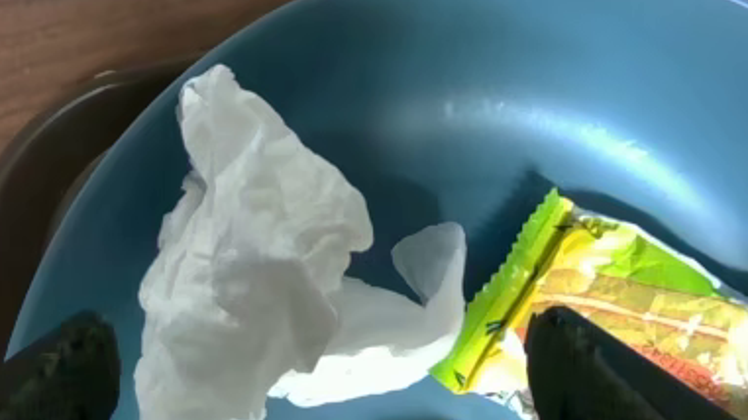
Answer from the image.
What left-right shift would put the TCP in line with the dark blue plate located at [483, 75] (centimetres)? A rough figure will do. Around 4 centimetres to the right.
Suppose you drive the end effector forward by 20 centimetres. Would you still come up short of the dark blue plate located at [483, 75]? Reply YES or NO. NO
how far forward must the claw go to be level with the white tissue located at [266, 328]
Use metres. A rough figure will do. 0.01 metres or so.
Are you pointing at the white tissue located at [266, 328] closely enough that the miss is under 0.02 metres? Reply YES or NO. YES
